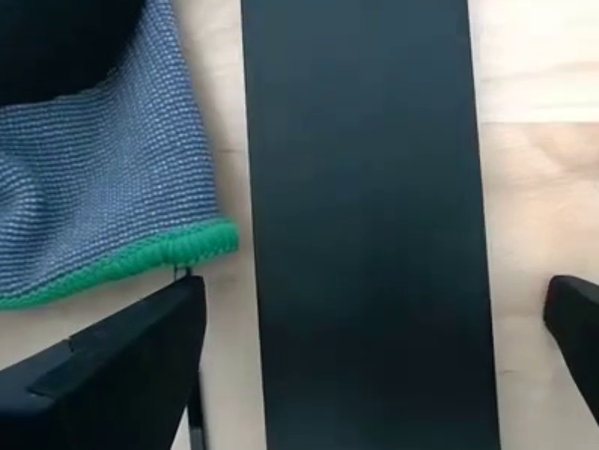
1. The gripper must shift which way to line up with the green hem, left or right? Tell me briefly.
For the green hem, it's left.
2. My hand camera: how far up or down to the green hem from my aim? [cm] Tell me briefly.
The green hem is 1.4 centimetres up.
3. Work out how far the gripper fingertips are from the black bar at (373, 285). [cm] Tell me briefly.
0.4 centimetres.
